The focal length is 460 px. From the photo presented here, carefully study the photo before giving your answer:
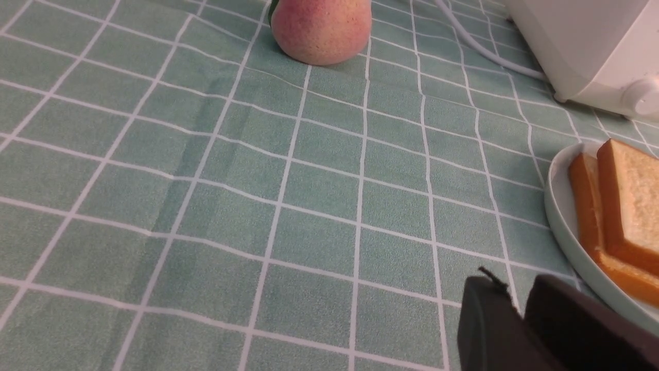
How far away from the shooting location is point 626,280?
0.914 ft

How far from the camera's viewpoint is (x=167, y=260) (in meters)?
0.208

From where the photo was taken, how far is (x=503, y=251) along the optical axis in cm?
29.4

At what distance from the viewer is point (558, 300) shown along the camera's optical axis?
0.333ft

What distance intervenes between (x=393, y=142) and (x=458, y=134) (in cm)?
7.0

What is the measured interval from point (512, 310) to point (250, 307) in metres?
0.134

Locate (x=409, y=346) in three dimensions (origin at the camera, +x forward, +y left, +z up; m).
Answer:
(0.223, -0.037, -0.074)

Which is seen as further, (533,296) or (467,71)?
(467,71)

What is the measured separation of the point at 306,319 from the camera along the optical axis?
8.37 inches

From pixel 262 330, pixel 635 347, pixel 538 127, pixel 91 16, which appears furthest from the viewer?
pixel 538 127

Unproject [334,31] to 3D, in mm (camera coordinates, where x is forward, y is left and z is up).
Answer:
(332, -1, 114)

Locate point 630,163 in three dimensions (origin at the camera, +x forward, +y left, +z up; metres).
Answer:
(0.322, -0.205, 0.019)

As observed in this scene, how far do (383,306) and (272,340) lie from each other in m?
0.061

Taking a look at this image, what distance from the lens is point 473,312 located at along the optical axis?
0.104 meters

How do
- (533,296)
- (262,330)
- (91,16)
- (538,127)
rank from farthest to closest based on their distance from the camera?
(538,127)
(91,16)
(262,330)
(533,296)

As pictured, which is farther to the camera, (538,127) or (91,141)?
(538,127)

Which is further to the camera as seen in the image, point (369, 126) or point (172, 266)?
point (369, 126)

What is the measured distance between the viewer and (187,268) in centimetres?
20.9

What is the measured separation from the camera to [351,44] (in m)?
0.344

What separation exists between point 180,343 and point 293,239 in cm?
7.7

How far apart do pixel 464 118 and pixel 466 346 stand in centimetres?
30.9

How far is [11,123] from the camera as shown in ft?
0.743

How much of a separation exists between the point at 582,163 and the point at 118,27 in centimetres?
33.4
